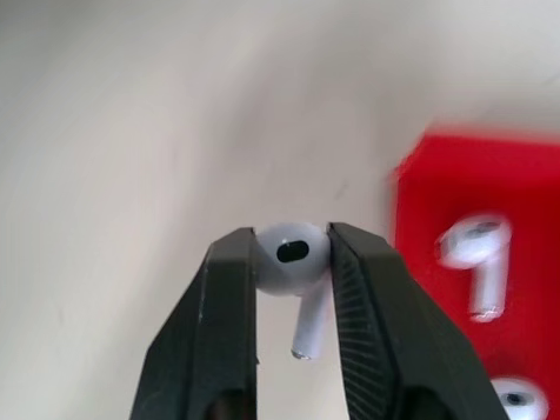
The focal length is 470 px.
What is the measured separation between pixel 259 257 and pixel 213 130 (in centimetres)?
13.0

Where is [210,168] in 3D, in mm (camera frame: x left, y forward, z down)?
(32, 212, -19)

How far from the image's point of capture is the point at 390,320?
6.6cm

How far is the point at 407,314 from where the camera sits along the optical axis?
68 mm

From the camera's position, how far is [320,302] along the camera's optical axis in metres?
0.11

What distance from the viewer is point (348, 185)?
0.654 ft

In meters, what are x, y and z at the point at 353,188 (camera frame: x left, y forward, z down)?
(-0.031, 0.198, -0.009)

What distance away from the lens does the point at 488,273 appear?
178 mm

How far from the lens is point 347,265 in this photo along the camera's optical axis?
0.08m

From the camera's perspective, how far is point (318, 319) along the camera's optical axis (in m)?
0.12

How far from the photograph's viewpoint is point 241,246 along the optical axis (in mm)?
86

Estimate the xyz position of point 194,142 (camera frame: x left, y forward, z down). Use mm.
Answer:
(40, 216, -31)

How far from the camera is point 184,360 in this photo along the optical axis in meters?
0.06
